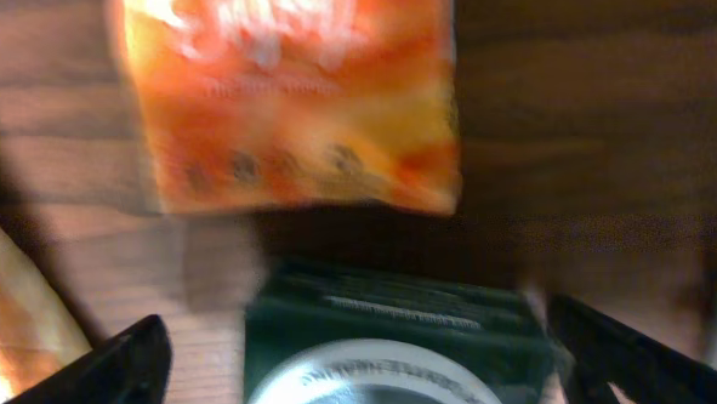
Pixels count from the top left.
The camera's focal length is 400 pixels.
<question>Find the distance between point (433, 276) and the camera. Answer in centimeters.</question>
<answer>9.6</answer>
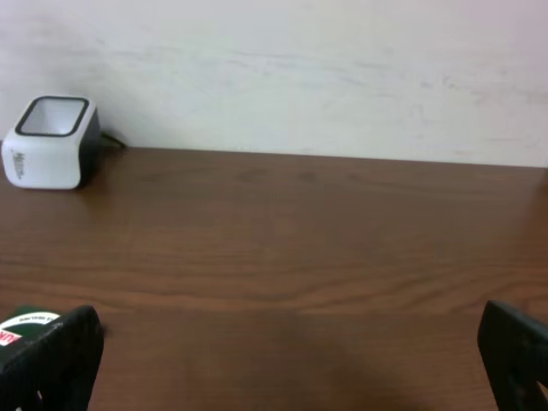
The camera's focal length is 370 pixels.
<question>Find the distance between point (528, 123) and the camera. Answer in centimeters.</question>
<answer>59.1</answer>
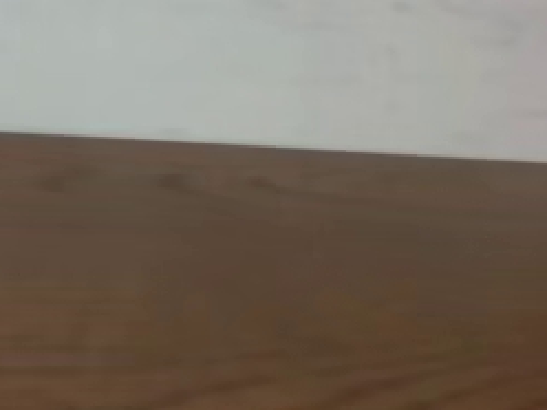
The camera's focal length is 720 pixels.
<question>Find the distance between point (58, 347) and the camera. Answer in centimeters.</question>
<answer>35.4</answer>
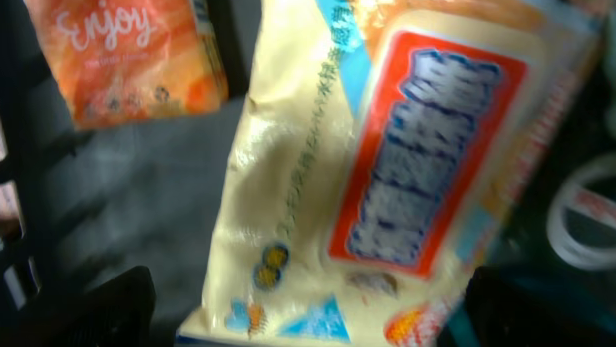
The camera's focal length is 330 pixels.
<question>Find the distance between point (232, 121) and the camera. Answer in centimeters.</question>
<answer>14.1</answer>
